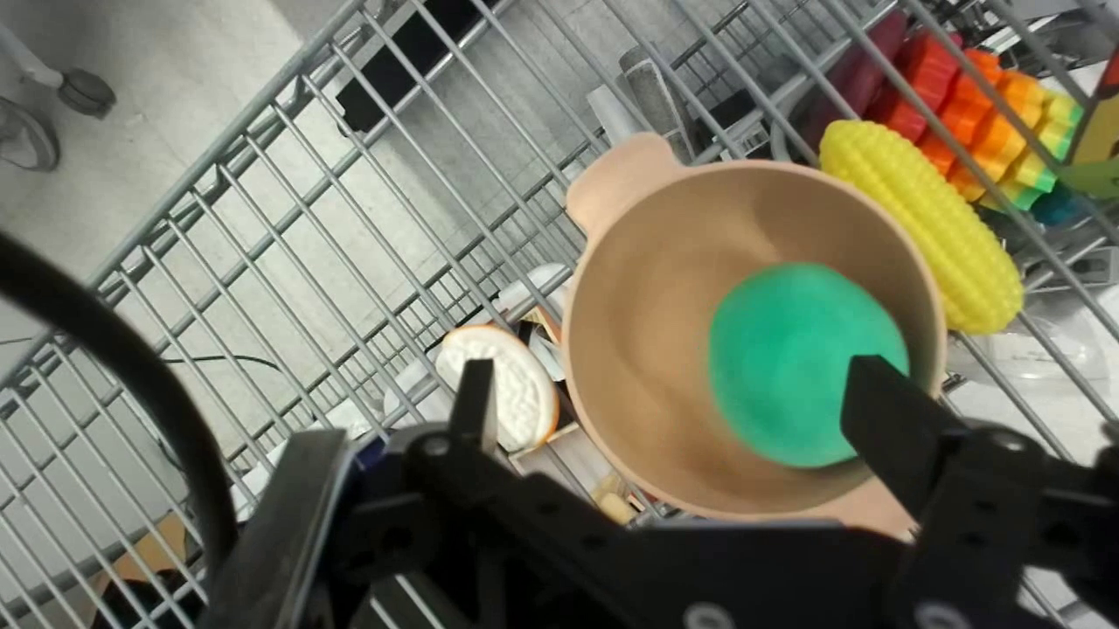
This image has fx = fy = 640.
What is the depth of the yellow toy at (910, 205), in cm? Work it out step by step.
Actual size ~ 9.0 cm
Edges: (842, 120), (1006, 325)
Apparent size = sqrt((1006 - 842)**2 + (325 - 120)**2) = 263 px
Distance from the camera = focal length * actual size / apparent size = 640 * 9.0 / 263 = 21.9 cm
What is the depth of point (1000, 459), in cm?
11.2
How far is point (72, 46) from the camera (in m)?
1.13
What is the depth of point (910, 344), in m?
0.20
